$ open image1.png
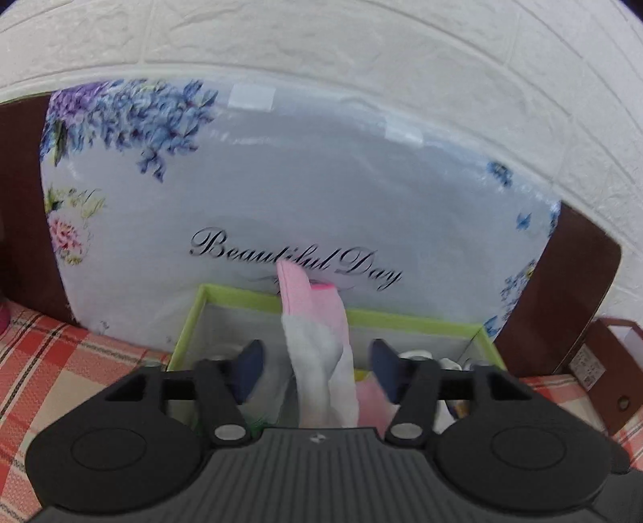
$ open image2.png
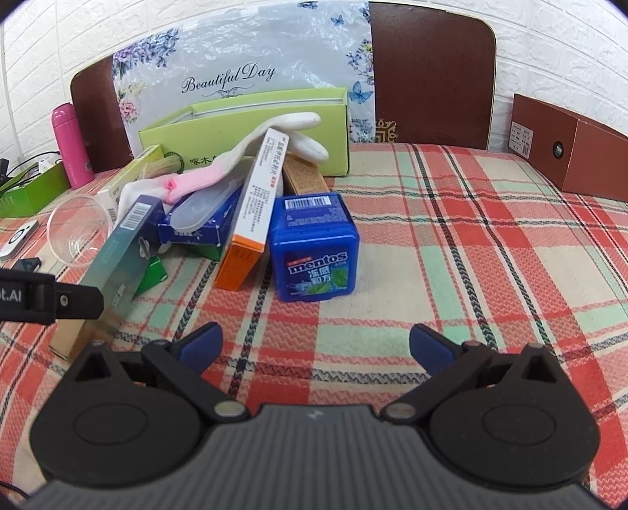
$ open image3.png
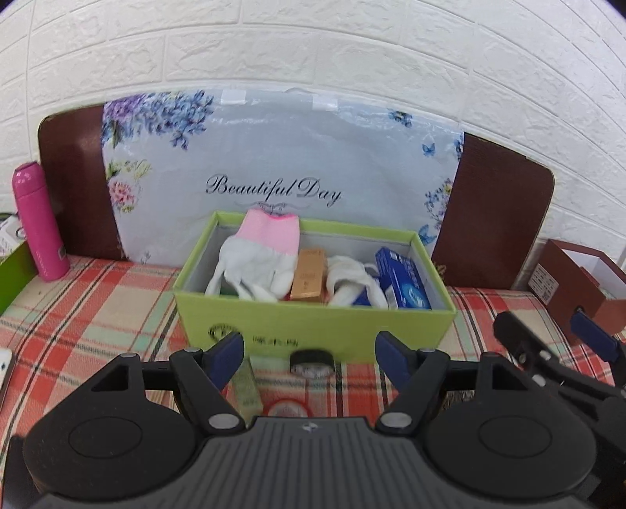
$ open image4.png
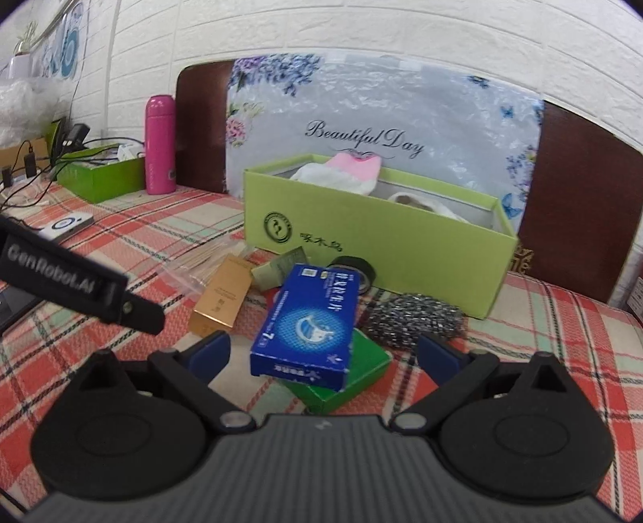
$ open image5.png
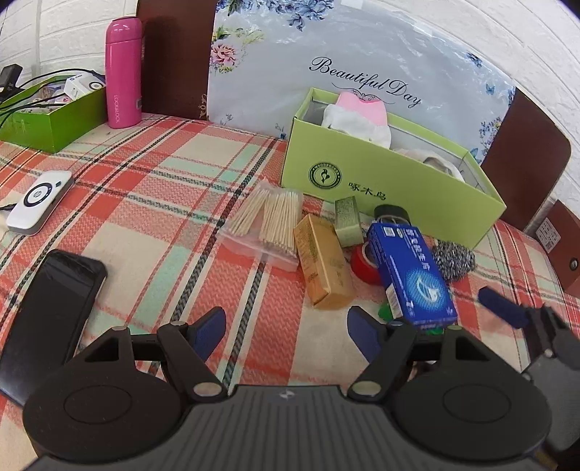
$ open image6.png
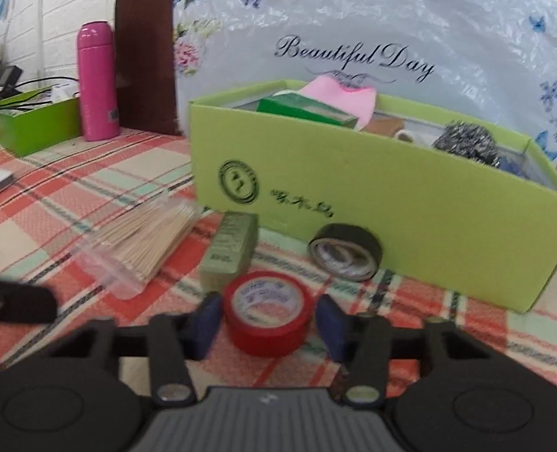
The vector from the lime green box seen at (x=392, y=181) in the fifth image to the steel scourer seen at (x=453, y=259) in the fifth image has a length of 4 in.
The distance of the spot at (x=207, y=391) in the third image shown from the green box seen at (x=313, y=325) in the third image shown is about 8 in.
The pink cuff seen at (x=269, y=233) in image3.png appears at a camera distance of 14 in.
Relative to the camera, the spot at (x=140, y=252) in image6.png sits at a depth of 8 in.
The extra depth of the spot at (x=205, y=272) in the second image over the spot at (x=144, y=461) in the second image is 8 in.
